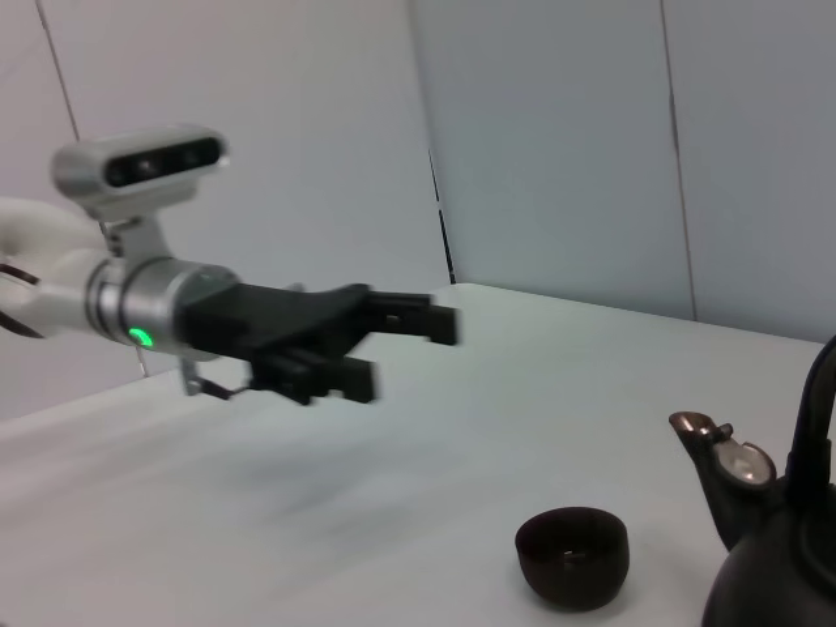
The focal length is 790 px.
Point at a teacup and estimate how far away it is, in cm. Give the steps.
Position in the image: (571, 558)
Edge pixels: (519, 559), (628, 559)
Size in the image = 628 - 519 = 109 px
True size: about 4.8 cm
Distance = focal length * true size / size in the image = 790 * 4.8 / 109 = 34.8 cm
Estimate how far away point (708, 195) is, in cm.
66.6
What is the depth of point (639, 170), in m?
0.72
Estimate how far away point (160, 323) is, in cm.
45.1
